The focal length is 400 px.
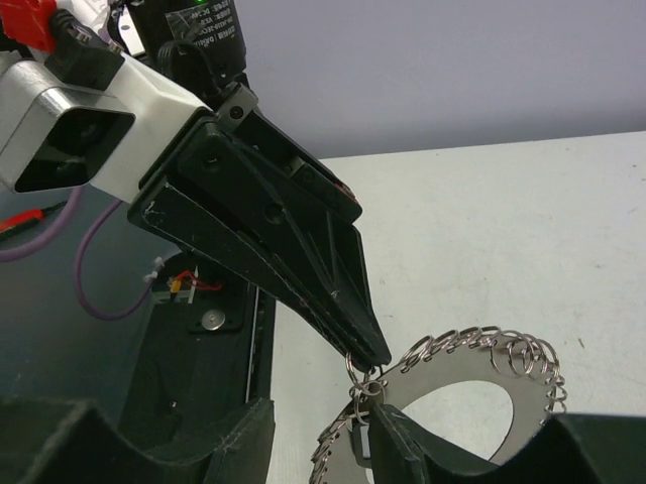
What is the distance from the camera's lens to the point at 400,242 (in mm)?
534

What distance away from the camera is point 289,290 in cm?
17.4

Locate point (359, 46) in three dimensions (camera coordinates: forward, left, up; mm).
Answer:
(621, -61, 305)

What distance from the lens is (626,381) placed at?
0.375 m

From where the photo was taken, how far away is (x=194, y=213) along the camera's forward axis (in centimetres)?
16.6

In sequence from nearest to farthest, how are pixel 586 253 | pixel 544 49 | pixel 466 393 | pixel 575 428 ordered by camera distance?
pixel 575 428, pixel 466 393, pixel 586 253, pixel 544 49

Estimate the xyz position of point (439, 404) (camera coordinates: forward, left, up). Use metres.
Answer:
(0.387, -0.116, -0.161)

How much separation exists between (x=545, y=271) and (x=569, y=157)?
236mm

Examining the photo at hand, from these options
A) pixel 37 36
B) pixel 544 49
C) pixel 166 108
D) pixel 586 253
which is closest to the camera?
pixel 37 36

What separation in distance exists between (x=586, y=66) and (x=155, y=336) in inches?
29.91

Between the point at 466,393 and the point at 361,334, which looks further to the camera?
the point at 466,393

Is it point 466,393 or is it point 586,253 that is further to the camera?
point 586,253

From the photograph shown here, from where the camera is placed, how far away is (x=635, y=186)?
1.778ft

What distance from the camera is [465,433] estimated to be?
0.366 m

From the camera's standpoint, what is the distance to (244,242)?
0.170m

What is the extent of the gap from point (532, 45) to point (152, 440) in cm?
74.1

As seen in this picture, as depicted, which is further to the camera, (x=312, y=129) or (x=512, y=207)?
(x=312, y=129)

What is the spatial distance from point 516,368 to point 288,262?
0.105 metres

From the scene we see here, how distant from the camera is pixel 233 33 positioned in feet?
0.722

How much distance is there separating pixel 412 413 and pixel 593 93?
631mm

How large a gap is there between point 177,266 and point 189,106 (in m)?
0.391

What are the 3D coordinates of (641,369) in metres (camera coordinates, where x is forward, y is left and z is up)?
(0.380, -0.310, -0.125)

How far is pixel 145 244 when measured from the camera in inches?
22.09
